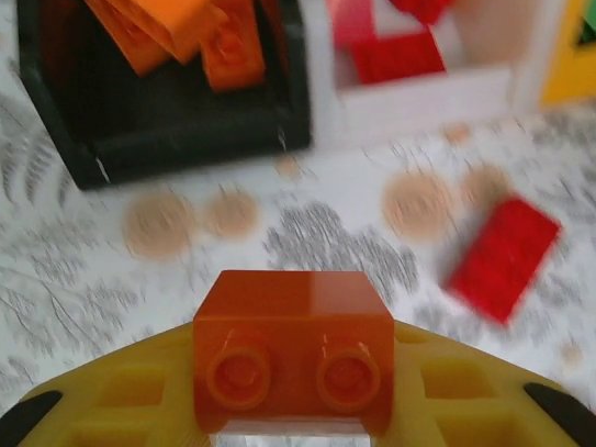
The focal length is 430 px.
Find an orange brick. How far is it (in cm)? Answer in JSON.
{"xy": [232, 56], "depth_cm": 23.3}
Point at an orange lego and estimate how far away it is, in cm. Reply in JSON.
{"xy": [295, 345], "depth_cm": 6.8}
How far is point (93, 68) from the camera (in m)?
0.239
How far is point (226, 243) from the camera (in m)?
0.238
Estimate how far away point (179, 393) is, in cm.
6.3
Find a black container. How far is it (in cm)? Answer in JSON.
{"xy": [144, 136], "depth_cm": 20.5}
